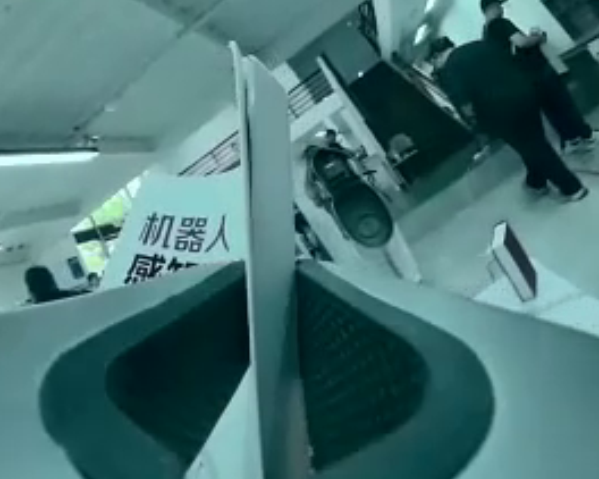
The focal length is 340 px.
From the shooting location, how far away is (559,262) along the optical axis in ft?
5.697

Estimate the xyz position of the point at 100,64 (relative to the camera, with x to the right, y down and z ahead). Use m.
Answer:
(-1.648, -1.304, 2.282)

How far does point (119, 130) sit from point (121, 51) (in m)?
1.465

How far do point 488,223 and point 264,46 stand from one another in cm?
306.5

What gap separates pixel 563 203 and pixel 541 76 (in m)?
1.089

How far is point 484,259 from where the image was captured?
238.2 cm

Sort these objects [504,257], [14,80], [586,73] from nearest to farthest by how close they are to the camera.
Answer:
1. [504,257]
2. [14,80]
3. [586,73]

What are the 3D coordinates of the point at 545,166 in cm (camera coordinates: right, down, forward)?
(174.3, -37.7, 216.4)

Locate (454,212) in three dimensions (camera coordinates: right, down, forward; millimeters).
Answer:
(1651, -212, 3614)

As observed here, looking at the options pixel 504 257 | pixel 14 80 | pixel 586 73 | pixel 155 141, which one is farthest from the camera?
pixel 155 141

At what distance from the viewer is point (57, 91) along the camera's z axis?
2289 mm

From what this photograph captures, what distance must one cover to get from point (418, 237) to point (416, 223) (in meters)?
0.149

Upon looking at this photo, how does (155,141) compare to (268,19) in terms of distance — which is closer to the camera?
(268,19)

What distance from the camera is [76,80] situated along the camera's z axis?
7.488 feet

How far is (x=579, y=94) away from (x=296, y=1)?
3.247 metres

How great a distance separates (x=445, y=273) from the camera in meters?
2.656

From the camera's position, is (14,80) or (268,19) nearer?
(14,80)

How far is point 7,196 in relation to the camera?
3343 mm

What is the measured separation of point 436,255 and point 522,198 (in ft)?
2.854

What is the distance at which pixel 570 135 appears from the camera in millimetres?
2496

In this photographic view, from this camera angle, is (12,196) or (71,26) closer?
(71,26)

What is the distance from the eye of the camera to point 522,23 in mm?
3325

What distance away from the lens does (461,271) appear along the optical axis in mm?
2501
